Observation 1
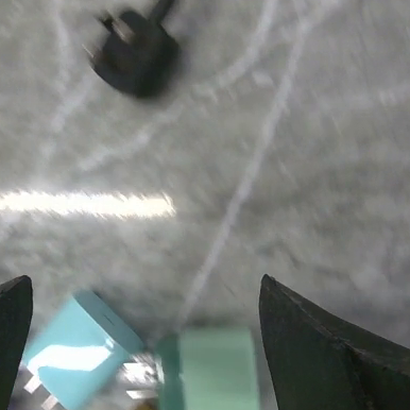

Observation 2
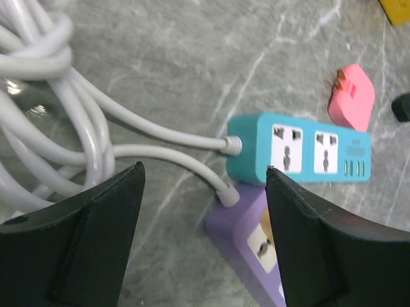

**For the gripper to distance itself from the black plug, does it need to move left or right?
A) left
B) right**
A

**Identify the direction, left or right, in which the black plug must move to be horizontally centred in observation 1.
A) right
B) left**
A

